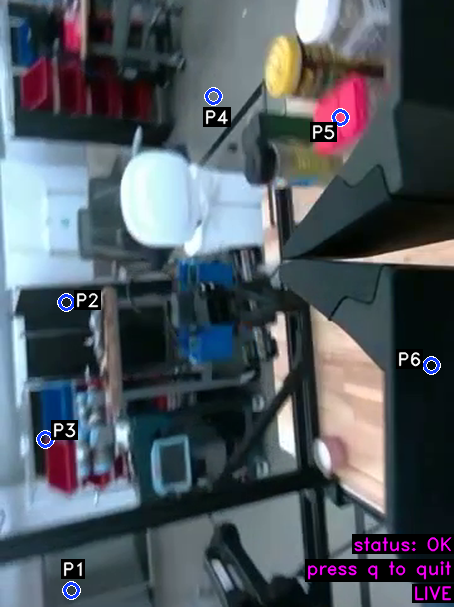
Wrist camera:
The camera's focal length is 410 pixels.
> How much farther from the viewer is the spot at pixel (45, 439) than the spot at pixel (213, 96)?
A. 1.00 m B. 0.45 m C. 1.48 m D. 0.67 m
A
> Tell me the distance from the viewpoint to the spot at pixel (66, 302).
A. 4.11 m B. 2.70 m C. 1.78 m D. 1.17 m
A
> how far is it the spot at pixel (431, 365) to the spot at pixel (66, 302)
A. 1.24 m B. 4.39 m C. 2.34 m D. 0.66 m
B
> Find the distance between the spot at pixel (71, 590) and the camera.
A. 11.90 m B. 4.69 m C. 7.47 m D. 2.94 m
B
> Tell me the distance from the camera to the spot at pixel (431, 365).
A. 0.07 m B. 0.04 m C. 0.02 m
B
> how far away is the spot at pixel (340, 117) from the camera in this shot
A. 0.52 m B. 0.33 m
B
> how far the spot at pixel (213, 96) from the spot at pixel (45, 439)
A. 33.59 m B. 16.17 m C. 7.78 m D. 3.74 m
D
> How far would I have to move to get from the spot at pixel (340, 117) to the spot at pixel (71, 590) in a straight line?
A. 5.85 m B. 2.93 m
A
